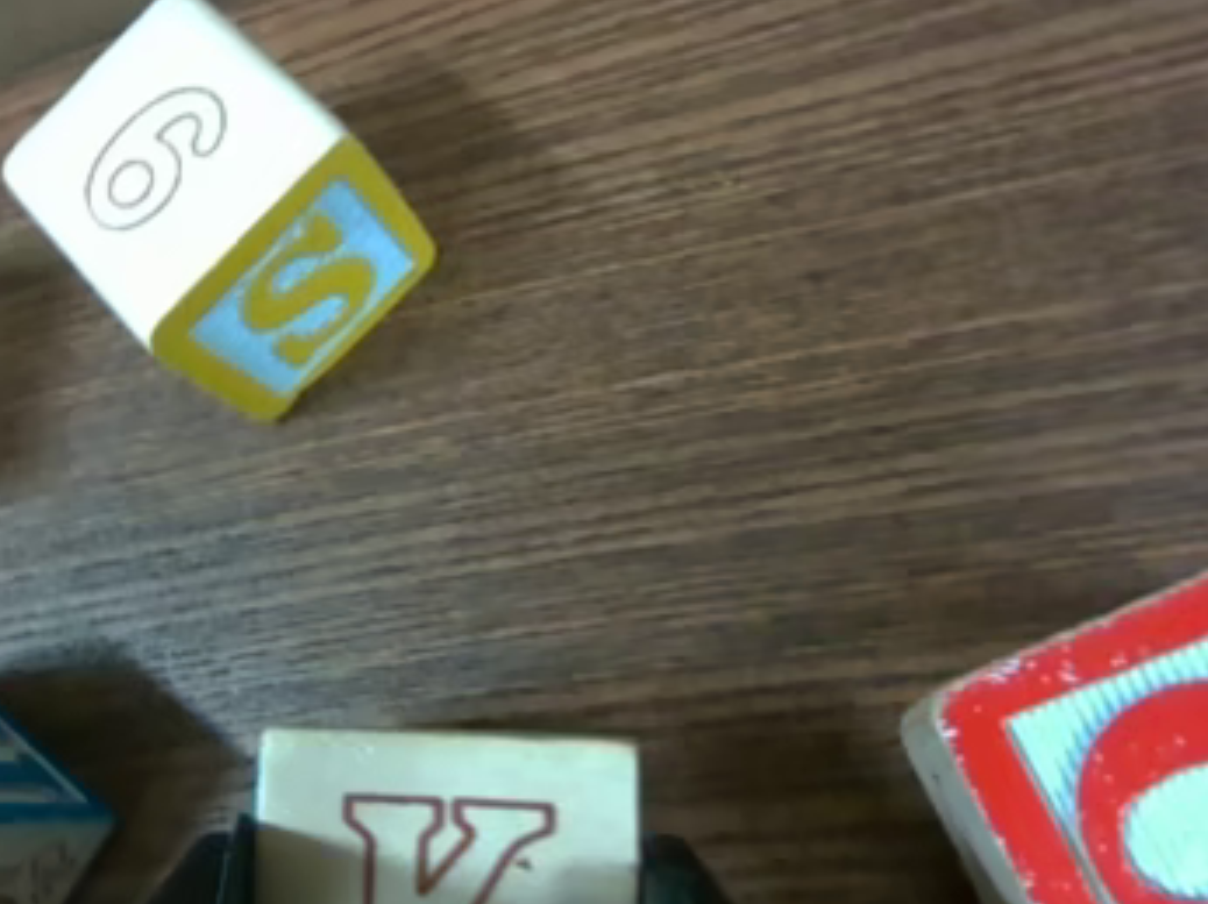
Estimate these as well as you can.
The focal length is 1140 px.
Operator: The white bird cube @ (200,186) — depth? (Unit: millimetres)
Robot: 114 mm
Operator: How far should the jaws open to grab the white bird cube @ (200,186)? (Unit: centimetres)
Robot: 2.9 cm
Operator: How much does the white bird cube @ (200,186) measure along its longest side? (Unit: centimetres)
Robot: 4.1 cm
